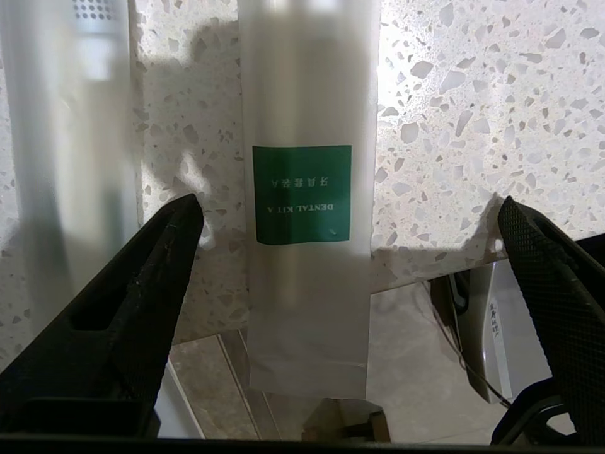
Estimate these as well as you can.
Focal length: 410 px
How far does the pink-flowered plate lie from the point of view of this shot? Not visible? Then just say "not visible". not visible
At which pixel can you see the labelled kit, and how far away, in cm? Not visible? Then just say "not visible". (305,195), 11.4 centimeters
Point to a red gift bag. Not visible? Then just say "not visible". not visible
